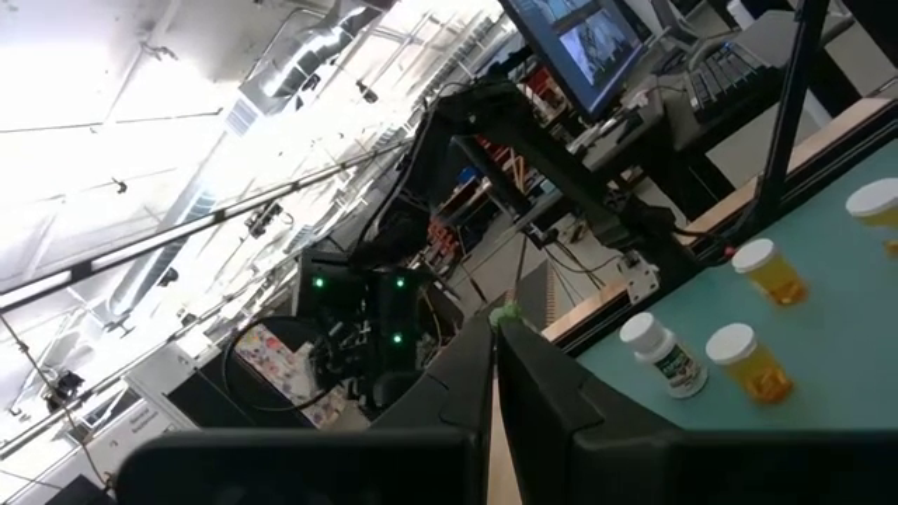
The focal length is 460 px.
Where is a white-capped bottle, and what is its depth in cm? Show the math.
Pixel: (660, 351)
Opposite edges: (629, 319), (698, 391)
Span in the image = √((698 − 629)² + (391 − 319)²) = 100 px
True span ≈ 10.3 cm
Distance from the camera = focal length × true span / span in the image = 460 × 10.3 / 100 = 47.4 cm
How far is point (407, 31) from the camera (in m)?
4.492
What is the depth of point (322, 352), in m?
0.442
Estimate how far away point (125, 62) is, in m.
2.625
